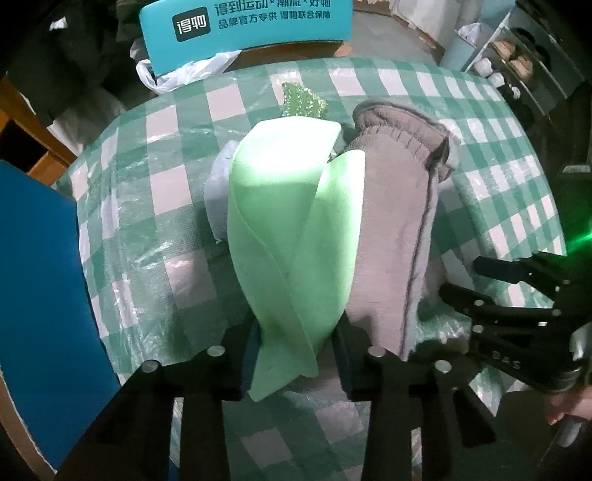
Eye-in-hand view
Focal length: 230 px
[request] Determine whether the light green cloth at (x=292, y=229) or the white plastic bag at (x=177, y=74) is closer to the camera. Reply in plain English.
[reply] Pretty sure it's the light green cloth.
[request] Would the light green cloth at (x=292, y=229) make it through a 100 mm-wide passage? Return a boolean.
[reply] True
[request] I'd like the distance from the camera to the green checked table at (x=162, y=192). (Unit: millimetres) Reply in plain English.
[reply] Roughly 144 mm.
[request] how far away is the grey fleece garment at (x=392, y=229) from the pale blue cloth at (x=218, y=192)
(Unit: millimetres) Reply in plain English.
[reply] Estimated: 102 mm.
